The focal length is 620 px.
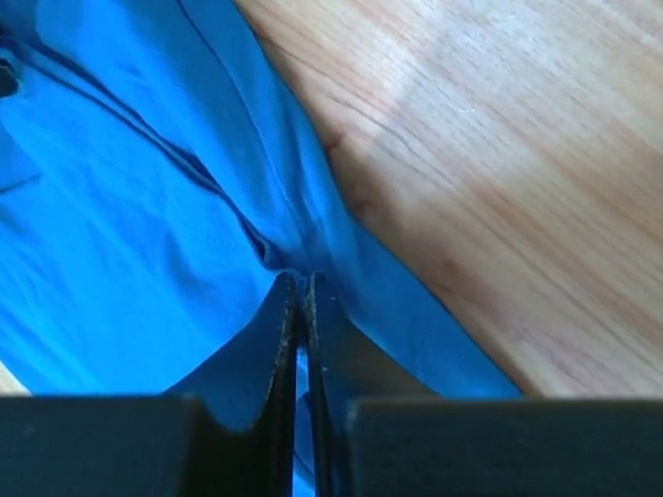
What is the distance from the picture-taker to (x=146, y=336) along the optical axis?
23.3cm

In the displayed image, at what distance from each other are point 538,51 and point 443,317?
6.4 cm

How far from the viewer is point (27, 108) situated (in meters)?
0.203

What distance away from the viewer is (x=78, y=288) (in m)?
0.252

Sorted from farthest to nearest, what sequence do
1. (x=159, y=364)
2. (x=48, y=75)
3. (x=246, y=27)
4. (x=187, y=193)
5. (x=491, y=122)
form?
(x=159, y=364), (x=48, y=75), (x=187, y=193), (x=246, y=27), (x=491, y=122)

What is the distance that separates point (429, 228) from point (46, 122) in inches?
5.35

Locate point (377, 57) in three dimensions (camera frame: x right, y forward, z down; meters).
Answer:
(0.010, 0.133, -0.042)

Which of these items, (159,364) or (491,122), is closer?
(491,122)

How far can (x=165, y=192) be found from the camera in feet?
0.570

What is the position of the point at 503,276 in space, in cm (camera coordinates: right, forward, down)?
(3.8, 13.8, 0.6)

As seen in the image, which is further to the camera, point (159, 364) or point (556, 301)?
point (159, 364)

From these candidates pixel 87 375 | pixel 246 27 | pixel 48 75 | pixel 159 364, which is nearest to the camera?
pixel 246 27

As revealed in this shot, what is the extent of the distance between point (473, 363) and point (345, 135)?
0.061 meters

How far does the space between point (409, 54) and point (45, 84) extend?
0.421 feet

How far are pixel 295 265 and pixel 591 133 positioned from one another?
0.073 metres

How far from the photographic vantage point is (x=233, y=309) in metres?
0.173

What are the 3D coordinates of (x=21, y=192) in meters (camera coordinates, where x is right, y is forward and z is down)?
(-0.132, 0.253, -0.024)

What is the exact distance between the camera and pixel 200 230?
169 mm

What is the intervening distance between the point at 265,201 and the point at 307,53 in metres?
0.037

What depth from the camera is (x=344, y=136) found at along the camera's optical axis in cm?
14.8

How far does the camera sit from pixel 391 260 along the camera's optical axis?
149mm

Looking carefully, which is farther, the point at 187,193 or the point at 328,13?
the point at 187,193

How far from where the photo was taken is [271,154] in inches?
5.69
